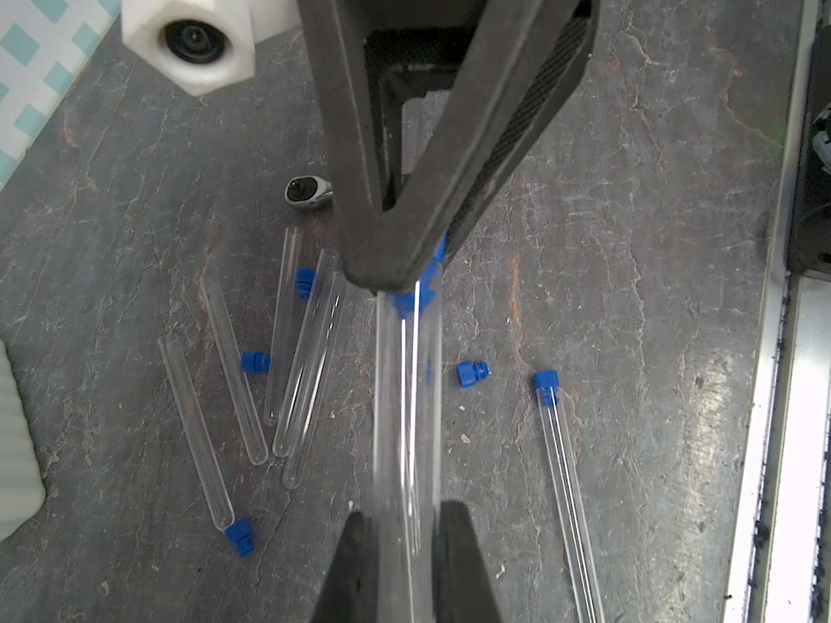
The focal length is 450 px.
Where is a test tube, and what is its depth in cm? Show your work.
Location: (218, 315)
Opposite edges: (207, 275), (261, 463)
Apparent size = sqrt((261 - 207)**2 + (463 - 275)**2) = 196 px
True size ~ 15.8 cm
Depth = focal length * true size / apparent size = 450 * 15.8 / 196 = 36.3 cm
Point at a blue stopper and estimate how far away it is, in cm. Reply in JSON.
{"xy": [241, 529], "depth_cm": 30.0}
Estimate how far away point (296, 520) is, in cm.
30.6
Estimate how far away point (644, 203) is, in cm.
33.3
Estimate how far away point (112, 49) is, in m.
0.528
